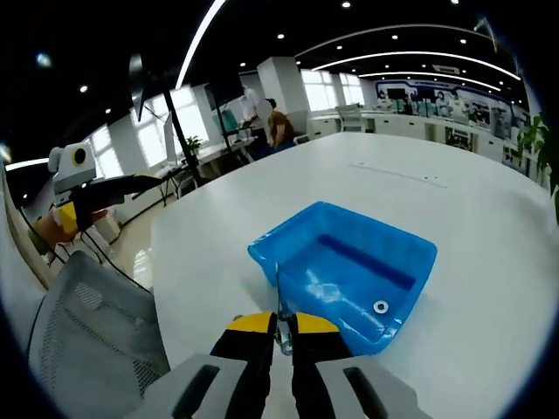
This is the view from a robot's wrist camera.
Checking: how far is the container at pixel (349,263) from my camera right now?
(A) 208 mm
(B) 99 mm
A
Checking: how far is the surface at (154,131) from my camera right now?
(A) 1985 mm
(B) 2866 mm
B
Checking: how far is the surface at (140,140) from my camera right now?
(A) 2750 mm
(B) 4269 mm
A
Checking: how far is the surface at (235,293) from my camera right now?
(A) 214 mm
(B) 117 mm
A
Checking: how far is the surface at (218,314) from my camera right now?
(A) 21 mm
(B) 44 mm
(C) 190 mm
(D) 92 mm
C
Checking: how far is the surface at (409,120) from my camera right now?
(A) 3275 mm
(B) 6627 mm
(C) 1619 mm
C
